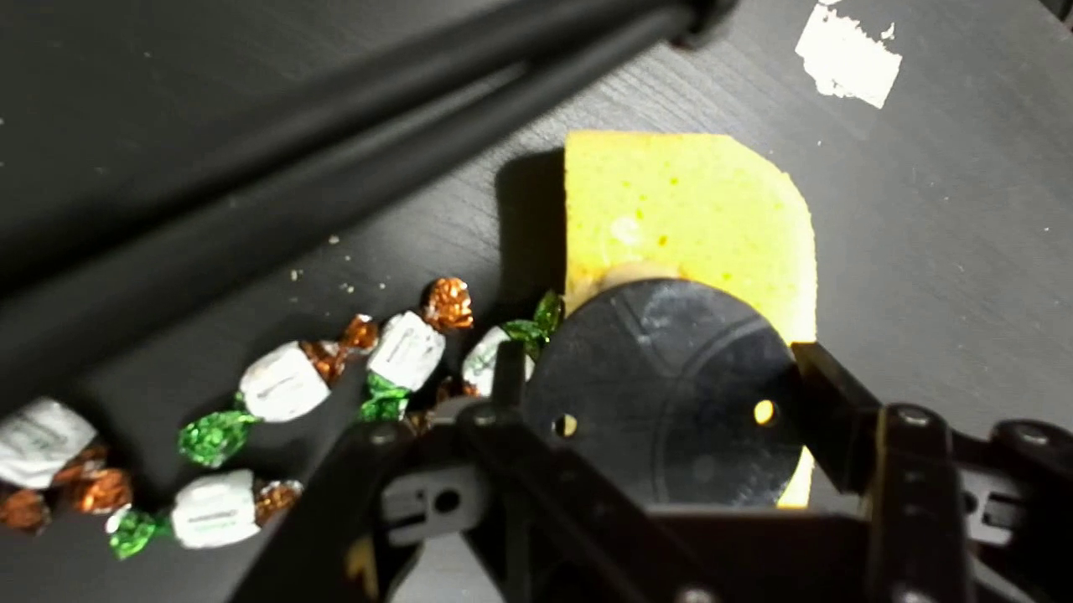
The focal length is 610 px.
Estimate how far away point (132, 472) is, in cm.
18.4
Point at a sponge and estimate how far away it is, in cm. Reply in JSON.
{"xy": [687, 210], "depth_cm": 16.4}
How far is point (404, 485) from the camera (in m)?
0.11
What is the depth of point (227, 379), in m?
0.19
